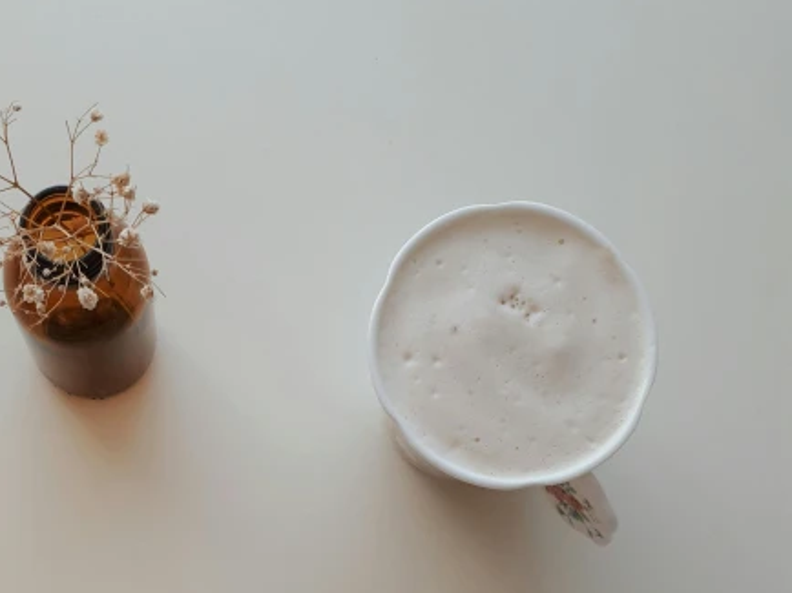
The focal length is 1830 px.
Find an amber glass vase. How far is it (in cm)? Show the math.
Position in the image: (61, 312)
Opposite edges: (50, 187), (112, 395)
Apparent size = sqrt((112 - 50)^2 + (395 - 187)^2) = 217 px
True size: about 6.7 cm
Depth = focal length * true size / apparent size = 1830 * 6.7 / 217 = 56.5 cm
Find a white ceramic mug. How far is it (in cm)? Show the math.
Position in the image: (555, 486)
Opposite edges: (438, 219), (599, 544)
Apparent size = sqrt((599 - 438)^2 + (544 - 219)^2) = 363 px
True size: about 11.5 cm
Depth = focal length * true size / apparent size = 1830 * 11.5 / 363 = 58.0 cm
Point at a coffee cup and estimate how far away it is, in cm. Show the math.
Position in the image: (515, 354)
Opposite edges: (449, 216), (603, 544)
Apparent size = sqrt((603 - 449)^2 + (544 - 216)^2) = 362 px
True size: about 11.2 cm
Depth = focal length * true size / apparent size = 1830 * 11.2 / 362 = 56.6 cm
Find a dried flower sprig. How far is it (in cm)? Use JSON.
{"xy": [10, 197], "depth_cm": 62.4}
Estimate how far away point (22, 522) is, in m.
0.631
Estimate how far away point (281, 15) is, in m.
0.642
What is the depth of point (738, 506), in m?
0.636
